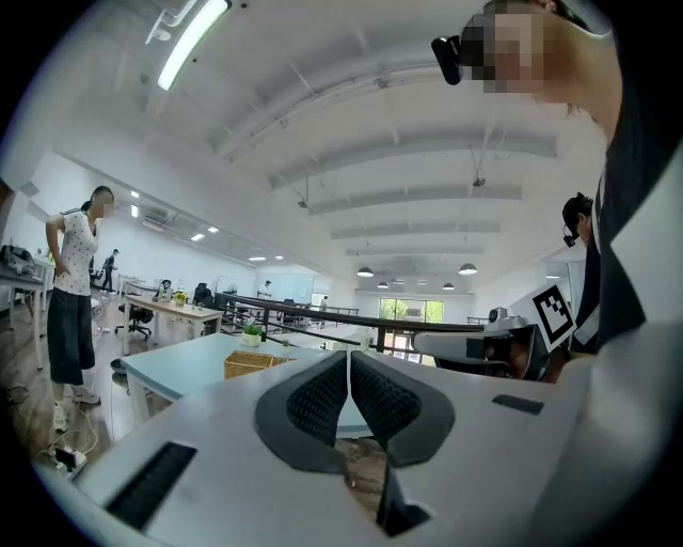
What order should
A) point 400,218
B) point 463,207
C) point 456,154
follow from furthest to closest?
point 400,218, point 463,207, point 456,154

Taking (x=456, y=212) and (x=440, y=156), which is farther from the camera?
(x=456, y=212)

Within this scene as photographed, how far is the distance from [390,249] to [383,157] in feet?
12.121

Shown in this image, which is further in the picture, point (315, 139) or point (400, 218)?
point (400, 218)

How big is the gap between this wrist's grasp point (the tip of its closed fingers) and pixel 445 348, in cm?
9.4

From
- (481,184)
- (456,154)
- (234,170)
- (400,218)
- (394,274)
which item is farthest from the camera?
(394,274)

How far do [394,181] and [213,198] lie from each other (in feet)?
11.575

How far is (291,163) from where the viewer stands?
107.27 inches

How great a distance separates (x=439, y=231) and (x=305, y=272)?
15.232ft

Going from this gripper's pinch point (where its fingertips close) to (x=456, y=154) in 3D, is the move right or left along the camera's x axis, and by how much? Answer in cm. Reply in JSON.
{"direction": "right", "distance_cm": 195.1}

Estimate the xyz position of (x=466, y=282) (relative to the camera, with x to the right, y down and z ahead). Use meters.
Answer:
(4.632, 0.344, 5.252)

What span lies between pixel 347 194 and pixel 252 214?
7.371ft

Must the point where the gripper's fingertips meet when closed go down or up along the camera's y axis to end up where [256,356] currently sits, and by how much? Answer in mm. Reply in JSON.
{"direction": "down", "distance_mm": 294}

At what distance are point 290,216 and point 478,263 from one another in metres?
6.455

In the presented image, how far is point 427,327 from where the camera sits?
110.9cm

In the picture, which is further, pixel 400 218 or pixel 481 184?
pixel 400 218

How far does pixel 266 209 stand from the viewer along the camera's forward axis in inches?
128.83

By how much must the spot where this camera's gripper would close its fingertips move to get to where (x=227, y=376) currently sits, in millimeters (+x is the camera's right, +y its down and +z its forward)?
(-416, 309, 327)

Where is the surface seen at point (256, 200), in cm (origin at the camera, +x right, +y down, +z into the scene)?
(-186.6, -156.0, 302.3)

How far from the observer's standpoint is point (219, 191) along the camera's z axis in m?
2.265

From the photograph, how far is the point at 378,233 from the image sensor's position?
497.5 centimetres

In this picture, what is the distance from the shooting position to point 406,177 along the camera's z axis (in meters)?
2.962

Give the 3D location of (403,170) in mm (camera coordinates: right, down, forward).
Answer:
(1184, -2052, 2788)

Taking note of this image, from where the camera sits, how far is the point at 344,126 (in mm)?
1972

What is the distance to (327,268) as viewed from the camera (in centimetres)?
561.7

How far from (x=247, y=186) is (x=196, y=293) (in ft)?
8.769

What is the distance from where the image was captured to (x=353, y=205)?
3.928 m
